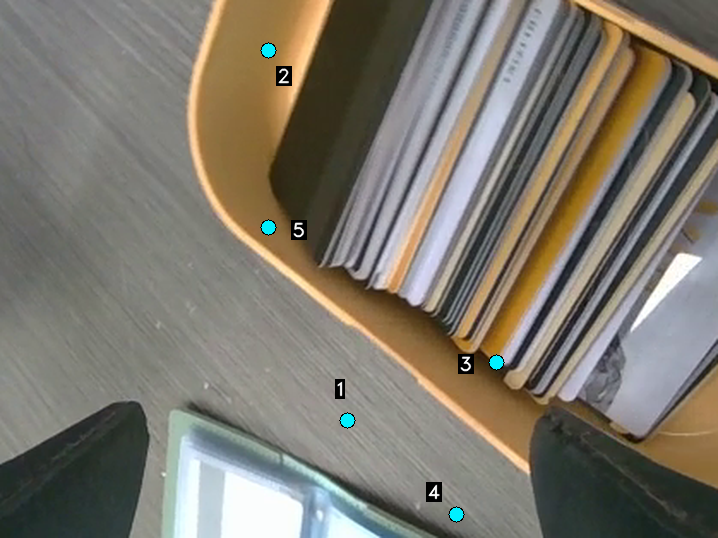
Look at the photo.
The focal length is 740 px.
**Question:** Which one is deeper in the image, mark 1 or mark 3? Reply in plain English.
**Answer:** Mark 1, I'd say.

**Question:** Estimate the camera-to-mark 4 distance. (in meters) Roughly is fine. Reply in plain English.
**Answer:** It's 0.25 meters away.

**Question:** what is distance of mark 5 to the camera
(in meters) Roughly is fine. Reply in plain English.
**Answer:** Close to 0.23 meters.

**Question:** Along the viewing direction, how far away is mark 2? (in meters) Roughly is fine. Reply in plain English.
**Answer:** About 0.23 meters.

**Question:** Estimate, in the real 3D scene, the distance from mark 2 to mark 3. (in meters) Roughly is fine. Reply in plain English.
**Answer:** 0.12 meters or so.

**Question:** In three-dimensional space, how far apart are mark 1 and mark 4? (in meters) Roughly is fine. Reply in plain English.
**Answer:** Roughly 0.05 meters.

